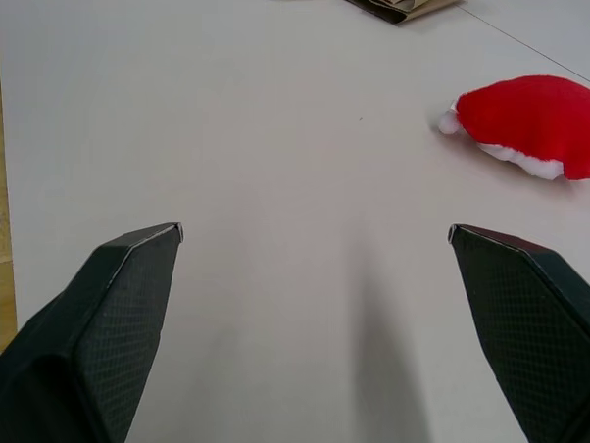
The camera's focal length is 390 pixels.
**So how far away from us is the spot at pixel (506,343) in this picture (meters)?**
In this image, the depth of the spot at pixel (506,343) is roughly 0.08 meters.

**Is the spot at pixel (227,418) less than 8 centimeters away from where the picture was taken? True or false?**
false

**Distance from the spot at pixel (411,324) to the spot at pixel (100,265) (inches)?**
From the spot at pixel (100,265) to the spot at pixel (411,324) it is 4 inches.

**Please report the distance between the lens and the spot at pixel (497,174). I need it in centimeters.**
The spot at pixel (497,174) appears at a camera distance of 20 centimeters.

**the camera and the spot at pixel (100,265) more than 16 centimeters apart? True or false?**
false

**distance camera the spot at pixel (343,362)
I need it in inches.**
In this image, the depth of the spot at pixel (343,362) is roughly 5 inches.

